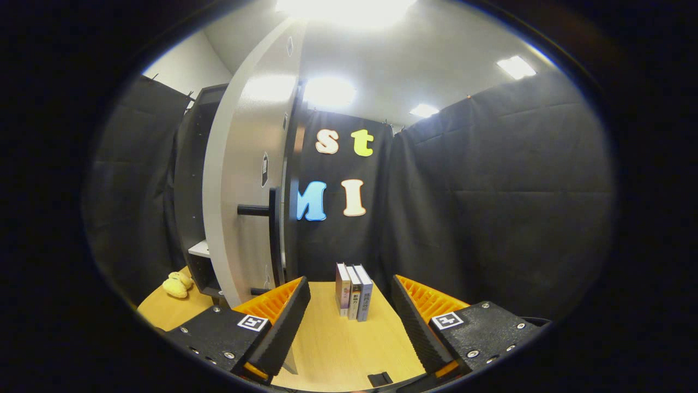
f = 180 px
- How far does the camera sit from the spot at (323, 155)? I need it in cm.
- About 125.4 cm.
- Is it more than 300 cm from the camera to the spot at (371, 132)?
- No.
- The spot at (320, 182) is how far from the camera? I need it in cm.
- About 124.3 cm.
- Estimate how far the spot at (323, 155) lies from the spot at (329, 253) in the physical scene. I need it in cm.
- About 82.0 cm.
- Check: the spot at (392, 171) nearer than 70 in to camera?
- Yes.
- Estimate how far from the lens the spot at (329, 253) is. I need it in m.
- About 1.236 m.
